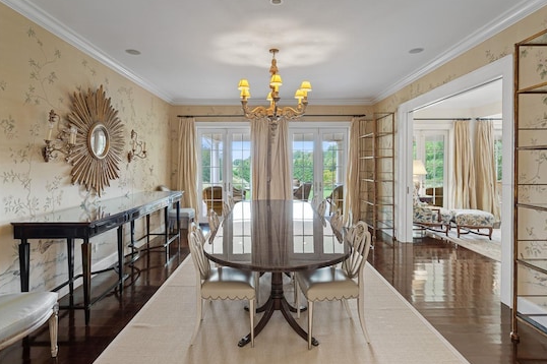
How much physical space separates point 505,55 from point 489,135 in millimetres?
4683

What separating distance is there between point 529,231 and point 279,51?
3.02m

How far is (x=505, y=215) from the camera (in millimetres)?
2921

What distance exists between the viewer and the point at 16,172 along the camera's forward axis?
2.55 meters

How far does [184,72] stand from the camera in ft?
14.8

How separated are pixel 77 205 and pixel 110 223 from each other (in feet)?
2.62

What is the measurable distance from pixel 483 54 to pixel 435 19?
745 mm

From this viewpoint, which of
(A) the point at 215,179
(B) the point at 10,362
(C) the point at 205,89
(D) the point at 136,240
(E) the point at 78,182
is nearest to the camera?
(B) the point at 10,362

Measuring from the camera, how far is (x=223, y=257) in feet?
6.85

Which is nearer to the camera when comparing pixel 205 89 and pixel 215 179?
pixel 205 89

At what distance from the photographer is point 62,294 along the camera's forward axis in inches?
124

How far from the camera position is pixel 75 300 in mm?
3074

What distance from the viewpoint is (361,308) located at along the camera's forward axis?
230 centimetres

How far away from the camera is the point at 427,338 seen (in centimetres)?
238

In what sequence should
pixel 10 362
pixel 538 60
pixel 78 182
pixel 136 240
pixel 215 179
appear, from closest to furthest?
pixel 10 362, pixel 538 60, pixel 78 182, pixel 136 240, pixel 215 179

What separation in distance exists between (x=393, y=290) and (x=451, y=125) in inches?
208

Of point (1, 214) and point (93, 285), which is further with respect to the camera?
point (93, 285)

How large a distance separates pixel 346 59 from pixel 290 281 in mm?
2786

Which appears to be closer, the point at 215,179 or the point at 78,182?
the point at 78,182

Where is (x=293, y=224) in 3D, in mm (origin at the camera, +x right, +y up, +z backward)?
(194, -412, -3090)

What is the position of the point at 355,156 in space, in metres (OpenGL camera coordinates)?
(1.67, 0.53, -6.42)

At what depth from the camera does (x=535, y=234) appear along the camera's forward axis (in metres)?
2.65

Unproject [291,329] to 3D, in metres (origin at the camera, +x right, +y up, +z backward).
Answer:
(0.14, -1.16, -2.49)
